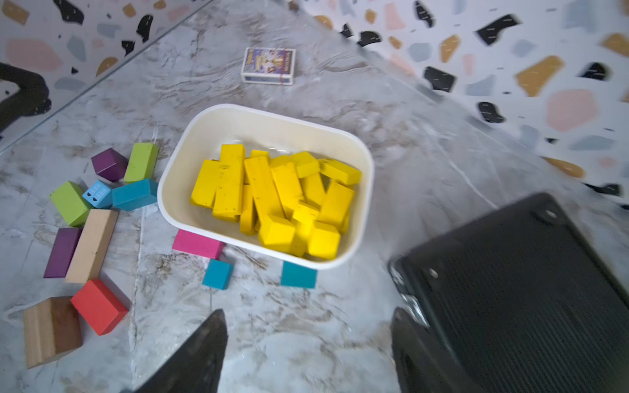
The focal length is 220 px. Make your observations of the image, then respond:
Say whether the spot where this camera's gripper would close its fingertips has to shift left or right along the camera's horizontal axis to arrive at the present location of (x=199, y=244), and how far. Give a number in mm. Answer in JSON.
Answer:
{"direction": "left", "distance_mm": 145}

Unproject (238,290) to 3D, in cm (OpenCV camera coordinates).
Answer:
(-9.2, 11.4, 28.3)

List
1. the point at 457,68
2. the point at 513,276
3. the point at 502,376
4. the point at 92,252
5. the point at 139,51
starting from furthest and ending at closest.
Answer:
the point at 139,51 > the point at 457,68 > the point at 92,252 > the point at 513,276 > the point at 502,376

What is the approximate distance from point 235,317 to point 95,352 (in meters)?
0.17

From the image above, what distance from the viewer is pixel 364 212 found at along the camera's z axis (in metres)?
0.25

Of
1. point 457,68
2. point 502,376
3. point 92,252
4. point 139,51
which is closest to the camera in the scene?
point 502,376

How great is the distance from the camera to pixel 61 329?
0.823ft

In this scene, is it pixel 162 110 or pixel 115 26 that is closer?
pixel 162 110

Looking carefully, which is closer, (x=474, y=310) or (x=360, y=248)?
(x=474, y=310)

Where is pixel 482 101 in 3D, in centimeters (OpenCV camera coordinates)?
(28.8, -14.7, 36.8)

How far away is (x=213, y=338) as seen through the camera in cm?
8.2

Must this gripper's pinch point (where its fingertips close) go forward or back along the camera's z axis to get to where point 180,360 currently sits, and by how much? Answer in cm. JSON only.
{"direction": "back", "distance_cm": 2.8}

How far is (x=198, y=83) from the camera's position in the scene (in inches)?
15.21

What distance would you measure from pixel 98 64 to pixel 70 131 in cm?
16.2

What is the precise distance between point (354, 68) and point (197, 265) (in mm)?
391

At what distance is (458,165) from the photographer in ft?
1.11

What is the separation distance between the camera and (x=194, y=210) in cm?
29.2

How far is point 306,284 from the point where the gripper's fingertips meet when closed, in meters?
0.19

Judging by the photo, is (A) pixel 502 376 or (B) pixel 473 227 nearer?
(A) pixel 502 376

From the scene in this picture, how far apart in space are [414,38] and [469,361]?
0.42 metres

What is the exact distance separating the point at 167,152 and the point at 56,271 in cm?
19.3

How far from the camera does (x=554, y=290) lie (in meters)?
0.23

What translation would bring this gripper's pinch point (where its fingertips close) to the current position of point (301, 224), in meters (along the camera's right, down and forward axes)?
(-0.010, -0.017, 0.174)

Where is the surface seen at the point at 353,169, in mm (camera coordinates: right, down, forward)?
(58, -32, 293)

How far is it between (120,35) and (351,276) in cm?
59.6

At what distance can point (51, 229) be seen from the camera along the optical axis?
30.8cm

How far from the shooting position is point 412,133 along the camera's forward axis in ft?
1.17
